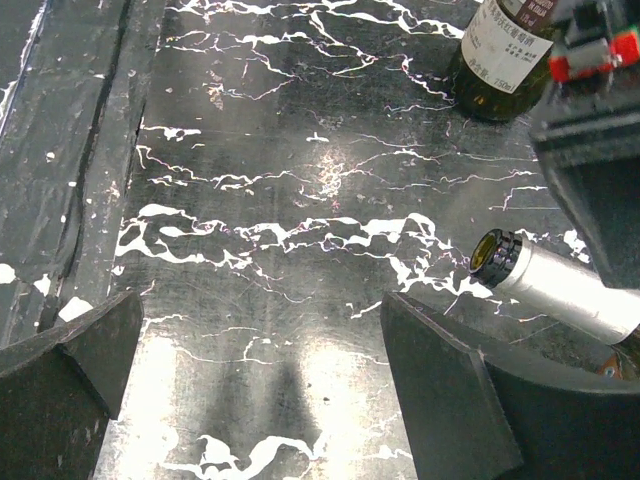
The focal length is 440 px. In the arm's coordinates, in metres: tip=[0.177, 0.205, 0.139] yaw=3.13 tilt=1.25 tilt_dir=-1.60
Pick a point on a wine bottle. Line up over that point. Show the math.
Wine bottle: pixel (637, 320)
Spot straight below the gripper: (248, 351)
Offset right in the image ≈ 0.168 m
Offset up in the image ≈ 0.001 m
Image right, in the arm's axes = (cos(yaw), sin(yaw)) = (cos(3.13), sin(3.13)) = (-1.000, 0.012)
Image up, in the arm's axes = (-sin(yaw), cos(yaw)) = (-0.012, -1.000)
Move = offset right * image right + offset up * image up = 0.168 * (-1.000, 0.012) + 0.001 * (-0.012, -1.000) = (-0.168, 0.001) m
Goal = tip + move = (0.177, 0.205) + (-0.168, 0.001) = (0.009, 0.206) m
Length of the move = sqrt((-0.168)^2 + 0.001^2) = 0.168 m
Lined up already (within 0.02 m)? 0.168 >= 0.02, so no
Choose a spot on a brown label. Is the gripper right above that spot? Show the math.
Brown label: pixel (540, 20)
Spot straight below the gripper: (248, 351)
Offset right in the image ≈ 0.165 m
Offset up in the image ≈ 0.176 m
Image right, in the arm's axes = (cos(yaw), sin(yaw)) = (cos(3.13), sin(3.13)) = (-1.000, 0.012)
Image up, in the arm's axes = (-sin(yaw), cos(yaw)) = (-0.012, -1.000)
Move = offset right * image right + offset up * image up = 0.165 * (-1.000, 0.012) + 0.176 * (-0.012, -1.000) = (-0.167, -0.174) m
Goal = tip + move = (0.177, 0.205) + (-0.167, -0.174) = (0.010, 0.031) m
Length of the move = sqrt((-0.167)^2 + (-0.174)^2) = 0.241 m
Lined up (within 0.02 m)? 0.241 >= 0.02, so no
